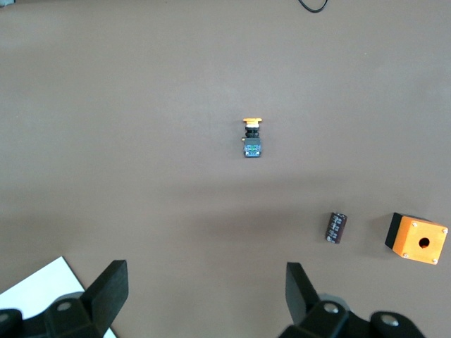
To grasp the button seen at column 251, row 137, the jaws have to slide right.
